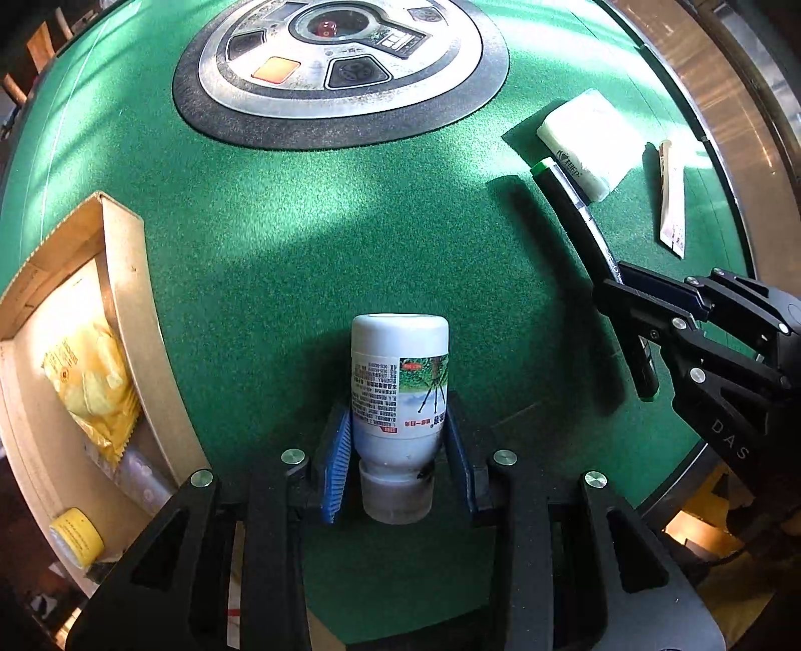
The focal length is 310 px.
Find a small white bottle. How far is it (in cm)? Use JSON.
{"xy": [399, 353], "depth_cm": 8.5}
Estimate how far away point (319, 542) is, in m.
0.113
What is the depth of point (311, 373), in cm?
11.3
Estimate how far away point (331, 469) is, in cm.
7.1
